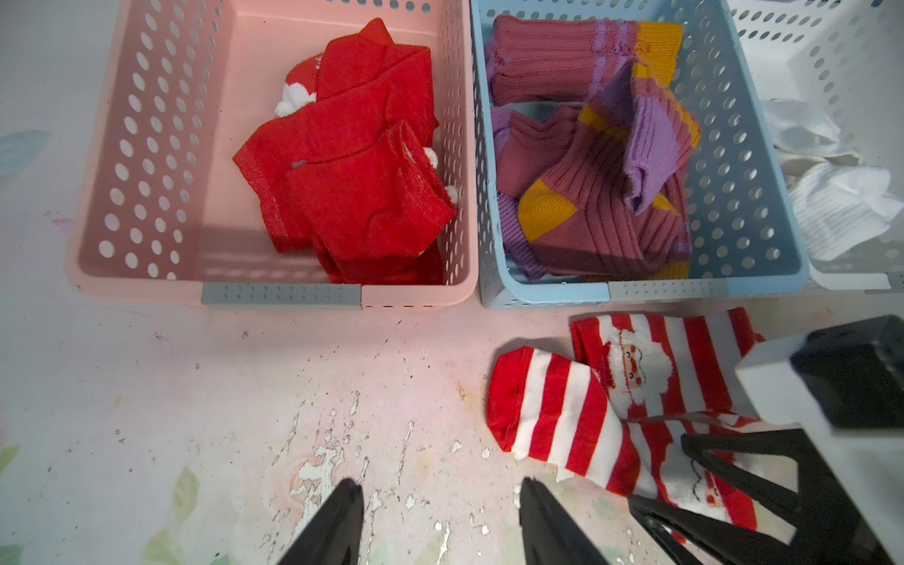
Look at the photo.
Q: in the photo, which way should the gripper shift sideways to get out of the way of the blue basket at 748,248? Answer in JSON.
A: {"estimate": "left"}
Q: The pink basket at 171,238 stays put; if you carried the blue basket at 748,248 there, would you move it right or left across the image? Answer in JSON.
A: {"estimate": "left"}
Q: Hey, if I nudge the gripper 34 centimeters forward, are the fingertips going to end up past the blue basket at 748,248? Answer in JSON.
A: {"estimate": true}
